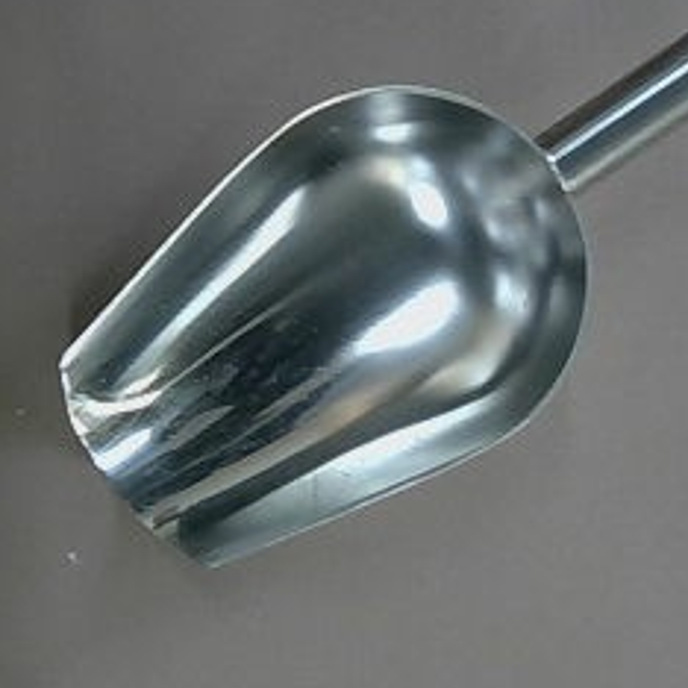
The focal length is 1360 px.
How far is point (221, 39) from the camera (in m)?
0.378
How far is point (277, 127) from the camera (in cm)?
38.0
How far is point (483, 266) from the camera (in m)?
0.354
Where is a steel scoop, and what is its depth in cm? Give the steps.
Location: (342, 324)
Edge pixels: (363, 88), (584, 309)
Size in pixels = √((584 - 363)² + (309 - 88)²) = 313 px
Real size ≈ 7.8 cm
Distance from the camera = focal length × real size / size in pixels = 1360 × 7.8 / 313 = 33.9 cm
